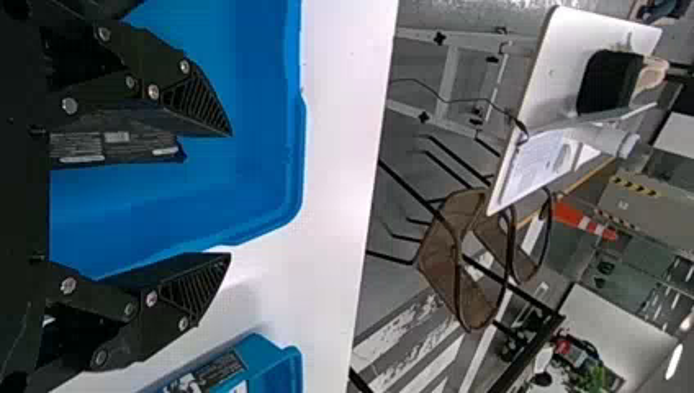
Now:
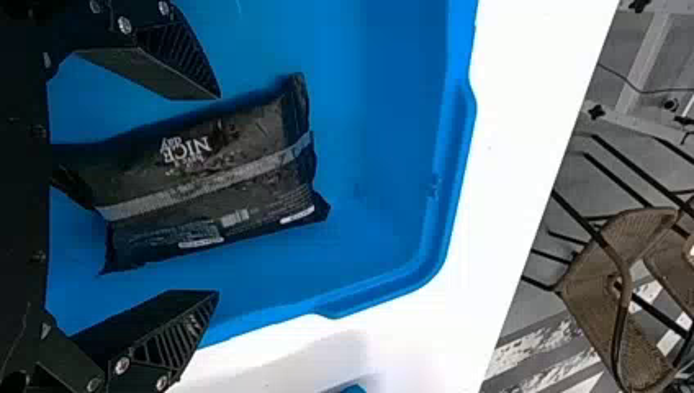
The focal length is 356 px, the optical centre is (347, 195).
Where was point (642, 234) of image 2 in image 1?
[468, 211]
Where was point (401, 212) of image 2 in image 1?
[271, 176]
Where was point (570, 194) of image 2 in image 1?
[419, 185]
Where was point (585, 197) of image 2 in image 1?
[428, 186]
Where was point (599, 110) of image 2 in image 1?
[425, 116]
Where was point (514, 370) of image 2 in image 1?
[397, 346]
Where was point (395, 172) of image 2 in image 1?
[264, 151]
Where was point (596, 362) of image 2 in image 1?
[458, 326]
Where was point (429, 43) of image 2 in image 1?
[275, 72]
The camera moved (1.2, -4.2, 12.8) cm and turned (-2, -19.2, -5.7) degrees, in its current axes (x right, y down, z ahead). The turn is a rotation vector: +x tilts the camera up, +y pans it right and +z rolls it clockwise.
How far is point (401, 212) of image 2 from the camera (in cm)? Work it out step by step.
In image 1: (271, 176)
Lens distortion: small
Without the rotation = (271, 176) rotated by (2, 19.2, 5.7) degrees = (394, 162)
Shift in y = 162 - 212 = -50 px
Pixels from centre = 162 - 195 = -33 px
Depth = (focal length × move down - pixels from centre × move ahead) / shift = (356 × (-4.2) - (-33) × 12.8) / (-50) = (-1495.2 - (-422.4)) / (-50) = -1072.8 / (-50) = 21.5 cm
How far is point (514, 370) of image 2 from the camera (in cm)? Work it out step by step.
In image 1: (397, 346)
Lens distortion: small
Without the rotation = (397, 346) rotated by (2, 19.2, 5.7) degrees = (511, 357)
Shift in y = 357 - 370 = -13 px
Pixels from centre = 357 - 195 = 162 px
Depth = (focal length × move down - pixels from centre × move ahead) / shift = (356 × (-4.2) - 162 × 12.8) / (-13) = (-1495.2 - 2073.6) / (-13) = -3568.8 / (-13) = 274.5 cm
